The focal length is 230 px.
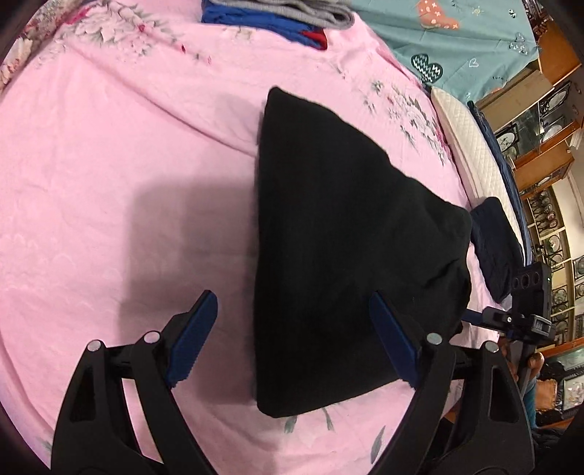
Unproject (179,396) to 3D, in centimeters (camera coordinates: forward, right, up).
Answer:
(9.8, -7.0, -10.3)

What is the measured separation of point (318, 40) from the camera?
0.909 feet

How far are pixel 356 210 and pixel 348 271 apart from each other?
0.147 feet

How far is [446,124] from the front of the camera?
0.51 m

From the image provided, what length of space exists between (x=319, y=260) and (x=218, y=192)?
0.09 metres

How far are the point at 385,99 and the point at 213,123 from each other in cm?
35.1

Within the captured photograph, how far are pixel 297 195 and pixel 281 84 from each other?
0.571ft

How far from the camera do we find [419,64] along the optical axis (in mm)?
500

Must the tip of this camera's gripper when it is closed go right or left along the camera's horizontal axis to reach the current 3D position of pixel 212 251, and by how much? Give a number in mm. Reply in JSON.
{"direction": "left", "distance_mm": 55}

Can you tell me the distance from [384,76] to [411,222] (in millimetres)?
432

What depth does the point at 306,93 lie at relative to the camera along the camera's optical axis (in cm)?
24.4

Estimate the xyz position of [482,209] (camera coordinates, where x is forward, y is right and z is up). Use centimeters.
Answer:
(41.3, 48.0, 5.7)

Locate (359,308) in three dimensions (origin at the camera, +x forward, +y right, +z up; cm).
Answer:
(13.4, 4.3, -4.9)

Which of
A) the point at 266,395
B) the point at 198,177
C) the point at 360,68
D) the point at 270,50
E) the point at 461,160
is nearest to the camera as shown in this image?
the point at 266,395

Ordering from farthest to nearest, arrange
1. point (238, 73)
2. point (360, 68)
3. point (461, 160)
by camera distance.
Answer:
point (461, 160)
point (360, 68)
point (238, 73)

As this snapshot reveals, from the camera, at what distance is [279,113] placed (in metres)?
0.17

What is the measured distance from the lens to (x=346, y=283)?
0.14m

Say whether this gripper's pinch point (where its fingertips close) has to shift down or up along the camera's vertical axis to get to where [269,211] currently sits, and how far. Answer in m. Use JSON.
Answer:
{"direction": "up", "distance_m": 0.049}

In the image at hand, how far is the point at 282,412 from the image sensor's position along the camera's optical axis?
0.327 ft

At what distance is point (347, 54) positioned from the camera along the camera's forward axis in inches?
13.22

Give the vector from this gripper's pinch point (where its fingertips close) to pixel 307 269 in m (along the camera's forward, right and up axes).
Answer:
(0.003, 0.009, 0.012)

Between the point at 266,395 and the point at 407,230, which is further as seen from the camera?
the point at 407,230

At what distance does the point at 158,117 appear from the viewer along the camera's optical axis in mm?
149

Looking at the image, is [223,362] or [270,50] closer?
[223,362]

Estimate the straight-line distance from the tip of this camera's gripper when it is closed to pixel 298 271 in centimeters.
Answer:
1.2

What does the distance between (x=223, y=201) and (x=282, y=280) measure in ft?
0.25

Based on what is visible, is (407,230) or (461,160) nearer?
(407,230)
